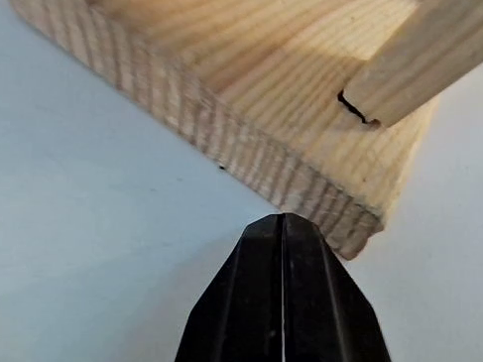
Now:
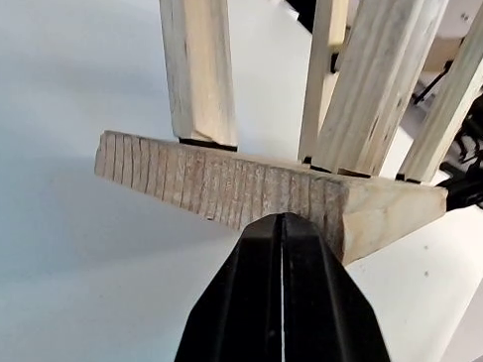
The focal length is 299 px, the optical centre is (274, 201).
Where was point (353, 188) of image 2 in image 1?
moved
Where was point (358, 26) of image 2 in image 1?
moved
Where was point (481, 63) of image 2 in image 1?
out of view
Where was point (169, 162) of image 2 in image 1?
moved
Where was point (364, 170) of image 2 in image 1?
moved
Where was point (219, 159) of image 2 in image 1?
moved
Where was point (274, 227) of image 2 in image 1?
on the gripper
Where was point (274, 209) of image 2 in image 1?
moved
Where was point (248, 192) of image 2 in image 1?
moved
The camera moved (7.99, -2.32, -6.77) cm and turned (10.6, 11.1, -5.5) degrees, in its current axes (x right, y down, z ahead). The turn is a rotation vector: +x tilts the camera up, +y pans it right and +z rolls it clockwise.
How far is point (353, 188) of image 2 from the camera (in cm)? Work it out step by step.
In image 1: it moved, so can't triangulate
Depth ≈ 9.3 cm
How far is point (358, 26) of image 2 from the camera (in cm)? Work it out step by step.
In image 1: it moved, so can't triangulate
Depth ≈ 10.4 cm
